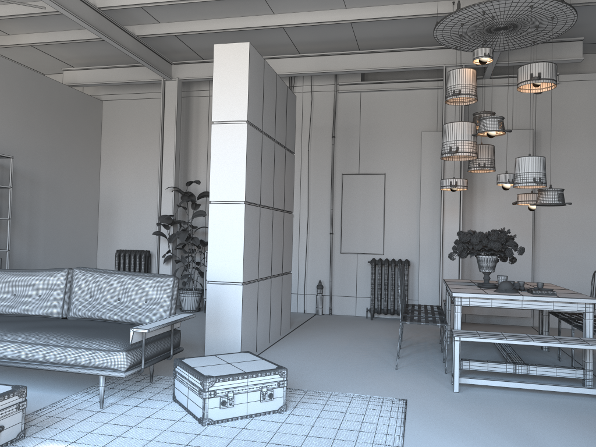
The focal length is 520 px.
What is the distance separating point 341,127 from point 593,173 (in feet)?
12.9

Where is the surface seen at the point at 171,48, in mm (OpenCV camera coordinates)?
(-2075, -2880, 8500)

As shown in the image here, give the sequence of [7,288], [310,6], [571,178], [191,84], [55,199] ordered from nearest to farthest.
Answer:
1. [7,288]
2. [310,6]
3. [571,178]
4. [55,199]
5. [191,84]

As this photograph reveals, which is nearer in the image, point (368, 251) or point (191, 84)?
point (368, 251)

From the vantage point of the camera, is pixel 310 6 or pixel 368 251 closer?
pixel 310 6

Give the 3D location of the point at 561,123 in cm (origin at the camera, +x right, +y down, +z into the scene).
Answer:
(404, -154, 790)

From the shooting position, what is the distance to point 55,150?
852 cm

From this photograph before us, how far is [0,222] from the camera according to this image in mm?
7431

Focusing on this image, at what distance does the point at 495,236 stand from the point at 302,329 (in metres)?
2.92

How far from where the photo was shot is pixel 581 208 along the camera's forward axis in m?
7.79

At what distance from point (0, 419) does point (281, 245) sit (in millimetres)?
4015

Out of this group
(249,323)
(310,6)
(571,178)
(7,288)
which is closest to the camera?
(7,288)

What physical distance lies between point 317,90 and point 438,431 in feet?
21.4

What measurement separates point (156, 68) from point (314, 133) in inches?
108

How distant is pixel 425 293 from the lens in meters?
8.11

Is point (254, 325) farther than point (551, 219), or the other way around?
point (551, 219)

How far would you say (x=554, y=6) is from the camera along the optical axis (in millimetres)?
5222

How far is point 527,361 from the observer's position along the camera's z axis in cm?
555

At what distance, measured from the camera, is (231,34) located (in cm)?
782

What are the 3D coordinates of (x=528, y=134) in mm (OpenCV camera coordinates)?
(3503, -1347, 7835)

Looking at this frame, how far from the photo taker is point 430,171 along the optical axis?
816 centimetres

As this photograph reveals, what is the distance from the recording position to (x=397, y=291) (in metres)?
8.38

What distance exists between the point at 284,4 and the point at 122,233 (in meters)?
5.15
